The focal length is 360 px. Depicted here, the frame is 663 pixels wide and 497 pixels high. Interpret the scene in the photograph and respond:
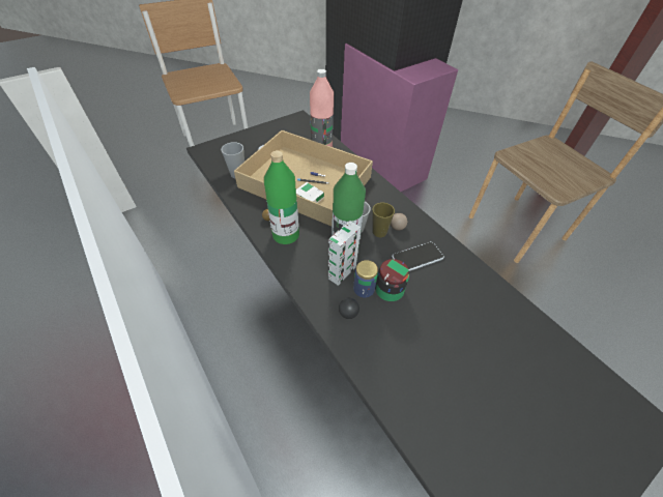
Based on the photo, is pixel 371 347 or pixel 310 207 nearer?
pixel 371 347

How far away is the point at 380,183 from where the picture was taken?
1.348 meters

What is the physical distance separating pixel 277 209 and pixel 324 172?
41.4 centimetres

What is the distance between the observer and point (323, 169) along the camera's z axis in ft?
4.568

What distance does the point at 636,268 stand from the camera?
1.975 m

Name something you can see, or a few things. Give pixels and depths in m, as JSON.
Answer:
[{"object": "phone", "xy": [419, 256], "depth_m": 1.115}, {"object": "box", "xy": [310, 193], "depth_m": 1.262}, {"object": "cup", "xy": [379, 222], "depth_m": 1.110}]

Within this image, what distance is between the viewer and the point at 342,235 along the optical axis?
3.064 feet

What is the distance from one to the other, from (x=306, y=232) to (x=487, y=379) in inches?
26.39

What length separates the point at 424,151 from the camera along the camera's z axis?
2.191 metres

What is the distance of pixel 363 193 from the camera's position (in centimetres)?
95.3

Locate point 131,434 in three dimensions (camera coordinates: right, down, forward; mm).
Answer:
(-783, 726, 1399)

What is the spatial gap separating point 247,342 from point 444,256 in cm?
100.1

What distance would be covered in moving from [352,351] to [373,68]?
5.334ft

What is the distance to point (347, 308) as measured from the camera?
941 mm

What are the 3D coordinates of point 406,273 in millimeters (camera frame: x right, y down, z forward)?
(201, 68, 960)

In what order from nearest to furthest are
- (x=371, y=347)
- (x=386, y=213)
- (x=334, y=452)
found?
(x=371, y=347), (x=386, y=213), (x=334, y=452)

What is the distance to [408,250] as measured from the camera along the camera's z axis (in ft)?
3.710

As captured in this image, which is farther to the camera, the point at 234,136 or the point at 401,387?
the point at 234,136
